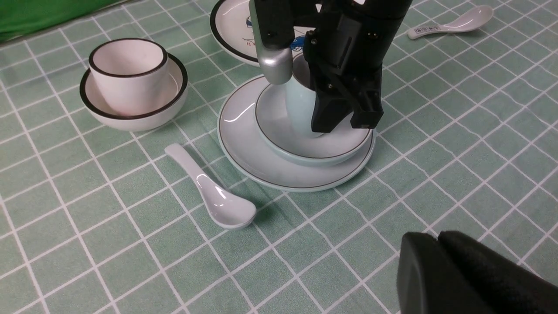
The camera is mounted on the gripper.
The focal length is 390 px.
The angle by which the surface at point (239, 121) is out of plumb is 74 degrees.
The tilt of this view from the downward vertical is 37 degrees.
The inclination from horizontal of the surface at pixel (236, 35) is 3 degrees.
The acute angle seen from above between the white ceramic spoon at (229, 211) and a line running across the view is 46 degrees.
